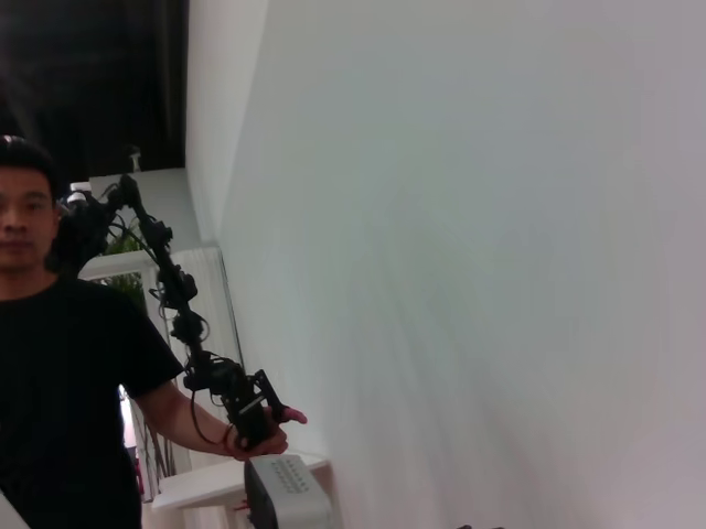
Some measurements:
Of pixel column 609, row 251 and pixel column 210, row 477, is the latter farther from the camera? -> yes
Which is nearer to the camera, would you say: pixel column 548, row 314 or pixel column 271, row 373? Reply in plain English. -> Measured from the camera, the closer of pixel column 548, row 314 and pixel column 271, row 373 is pixel column 548, row 314.
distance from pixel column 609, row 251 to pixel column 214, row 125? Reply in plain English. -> A straight line from pixel column 609, row 251 to pixel column 214, row 125 would be 78.6 inches long.
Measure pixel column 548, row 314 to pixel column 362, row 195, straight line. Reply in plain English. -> The direct distance between pixel column 548, row 314 and pixel column 362, row 195 works out to 19.6 inches.
